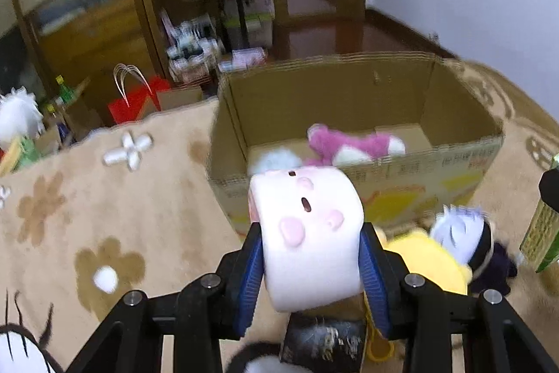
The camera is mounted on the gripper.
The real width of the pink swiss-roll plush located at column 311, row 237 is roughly 4 cm.
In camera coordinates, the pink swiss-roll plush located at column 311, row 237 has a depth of 11 cm.
